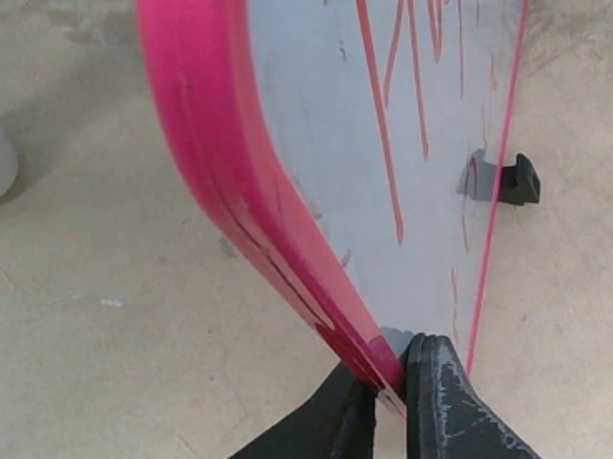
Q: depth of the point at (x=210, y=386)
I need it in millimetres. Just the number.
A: 318
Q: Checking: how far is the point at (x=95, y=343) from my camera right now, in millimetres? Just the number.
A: 319
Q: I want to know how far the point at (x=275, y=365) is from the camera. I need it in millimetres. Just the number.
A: 323
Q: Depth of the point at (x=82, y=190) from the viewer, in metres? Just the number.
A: 0.340
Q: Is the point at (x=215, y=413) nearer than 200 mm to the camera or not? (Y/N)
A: N
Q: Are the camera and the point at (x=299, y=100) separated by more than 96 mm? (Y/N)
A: N
